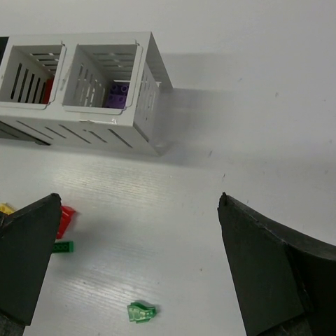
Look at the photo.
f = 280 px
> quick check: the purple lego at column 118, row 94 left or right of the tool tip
Left.
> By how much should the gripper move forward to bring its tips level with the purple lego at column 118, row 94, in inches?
9.5 inches.
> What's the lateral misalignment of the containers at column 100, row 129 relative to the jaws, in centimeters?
4.8 centimeters left.
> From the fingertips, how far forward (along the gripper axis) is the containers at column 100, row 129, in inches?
5.7 inches.
